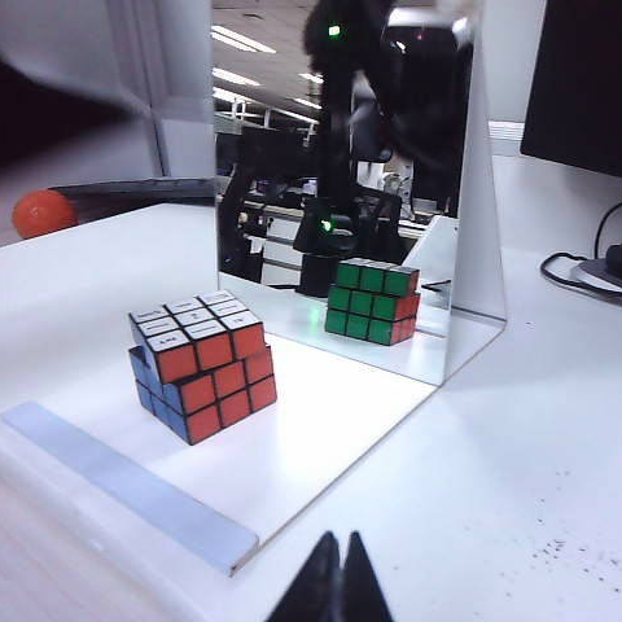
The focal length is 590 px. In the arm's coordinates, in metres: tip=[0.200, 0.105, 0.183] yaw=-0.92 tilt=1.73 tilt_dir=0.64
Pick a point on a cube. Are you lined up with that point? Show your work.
Cube: at (202, 364)
Going straight down, the gripper lands: below the image
Gap right in the image: about -0.094 m
Gap up in the image: about 0.192 m
Image right, in the arm's axes = (cos(yaw), sin(yaw)) = (cos(-0.92), sin(-0.92)) = (0.606, -0.796)
Image up, in the arm's axes = (-sin(yaw), cos(yaw)) = (0.796, 0.606)
Move = gap right * image right + gap up * image up = -0.094 * (0.606, -0.796) + 0.192 * (0.796, 0.606) = (0.096, 0.191) m
Goal = tip + move = (0.200, 0.105) + (0.096, 0.191) = (0.296, 0.296) m
Distance to move = sqrt(0.096^2 + 0.191^2) = 0.214 m
Lined up (within 0.02 m)? 0.214 >= 0.02, so no
